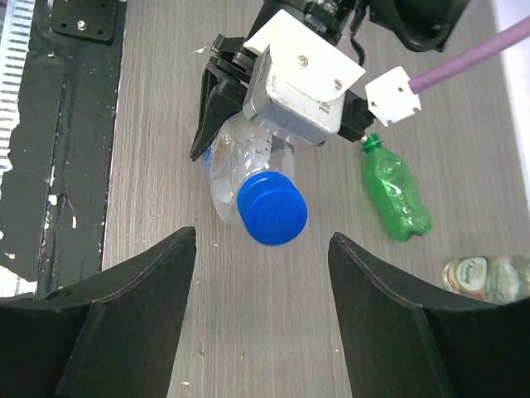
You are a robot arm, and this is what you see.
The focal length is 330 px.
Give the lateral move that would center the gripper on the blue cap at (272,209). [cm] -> Right 0.5cm.
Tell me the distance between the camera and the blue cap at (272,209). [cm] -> 14.6cm.
